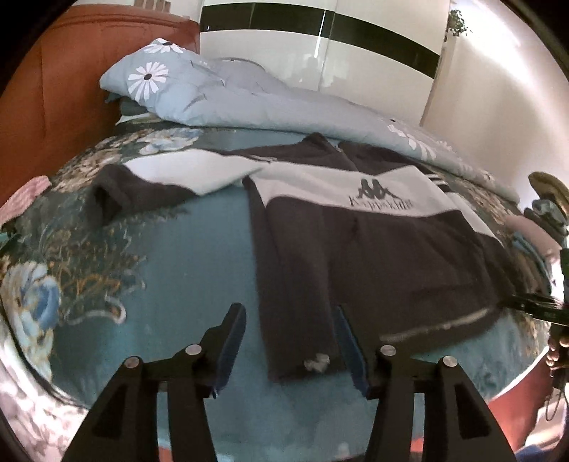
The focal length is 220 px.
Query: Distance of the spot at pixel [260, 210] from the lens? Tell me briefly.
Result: The spot at pixel [260, 210] sits about 27 centimeters away.
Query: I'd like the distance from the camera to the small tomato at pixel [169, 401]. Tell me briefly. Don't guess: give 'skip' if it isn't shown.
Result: skip
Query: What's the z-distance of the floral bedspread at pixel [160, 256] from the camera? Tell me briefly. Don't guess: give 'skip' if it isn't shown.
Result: Roughly 22 centimeters.
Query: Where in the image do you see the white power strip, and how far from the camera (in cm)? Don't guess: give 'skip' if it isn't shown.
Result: skip
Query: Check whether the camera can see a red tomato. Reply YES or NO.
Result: NO.
